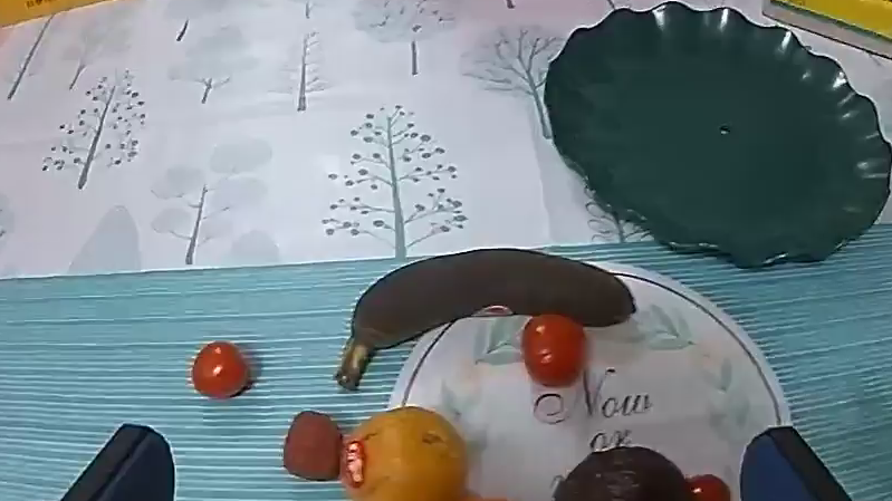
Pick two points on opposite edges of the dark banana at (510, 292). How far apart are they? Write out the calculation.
Physical size ≈ 13.2 cm
Endpoints: (350, 332), (604, 270)
Apparent size = √((604 − 350)² + (332 − 270)²) = 261 px
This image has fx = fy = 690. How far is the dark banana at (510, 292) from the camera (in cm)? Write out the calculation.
Distance from the camera = focal length × physical size / apparent size = 690 × 13.2 / 261 = 34.9 cm
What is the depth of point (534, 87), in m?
0.47
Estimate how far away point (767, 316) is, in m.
0.35
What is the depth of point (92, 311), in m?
0.37
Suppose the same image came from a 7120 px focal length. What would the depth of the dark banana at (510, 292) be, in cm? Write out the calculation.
Distance from the camera = focal length × physical size / apparent size = 7120 × 13.2 / 261 = 360.1 cm
